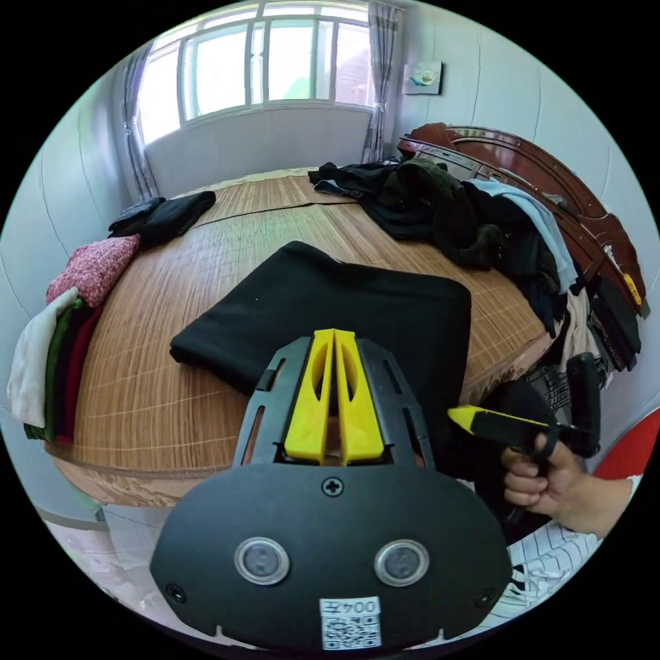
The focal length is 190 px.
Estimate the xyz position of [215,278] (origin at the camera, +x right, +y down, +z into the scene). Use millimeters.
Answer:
(-302, -150, 427)

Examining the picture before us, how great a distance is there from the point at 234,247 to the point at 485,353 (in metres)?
0.708

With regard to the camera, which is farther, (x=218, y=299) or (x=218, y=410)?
(x=218, y=299)

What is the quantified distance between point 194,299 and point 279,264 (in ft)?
0.752

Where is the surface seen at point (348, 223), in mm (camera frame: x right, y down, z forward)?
(52, -397, 609)

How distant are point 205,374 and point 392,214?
0.759 metres

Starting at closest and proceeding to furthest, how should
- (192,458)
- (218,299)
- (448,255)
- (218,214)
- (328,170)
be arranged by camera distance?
(192,458), (218,299), (448,255), (218,214), (328,170)

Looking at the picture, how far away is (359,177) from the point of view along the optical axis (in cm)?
68.8

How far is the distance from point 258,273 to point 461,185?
29.04 inches

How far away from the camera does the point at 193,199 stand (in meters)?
0.631

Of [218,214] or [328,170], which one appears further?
[328,170]

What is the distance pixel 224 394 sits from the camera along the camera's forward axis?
10.62 inches

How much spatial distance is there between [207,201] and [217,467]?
1.106 meters

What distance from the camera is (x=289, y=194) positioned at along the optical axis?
2.615 ft

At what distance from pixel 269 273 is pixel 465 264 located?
0.569 meters

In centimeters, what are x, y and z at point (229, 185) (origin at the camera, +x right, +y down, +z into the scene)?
(-75.2, -109.4, 102.1)

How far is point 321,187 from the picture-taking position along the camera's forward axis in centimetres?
79.7

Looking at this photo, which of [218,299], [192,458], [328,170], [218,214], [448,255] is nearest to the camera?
[192,458]

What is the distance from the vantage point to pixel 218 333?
0.272 meters

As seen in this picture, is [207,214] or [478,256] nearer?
[478,256]

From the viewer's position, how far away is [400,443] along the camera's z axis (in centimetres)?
6.3

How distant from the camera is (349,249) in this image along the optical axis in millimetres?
506

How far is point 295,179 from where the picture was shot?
3.299ft
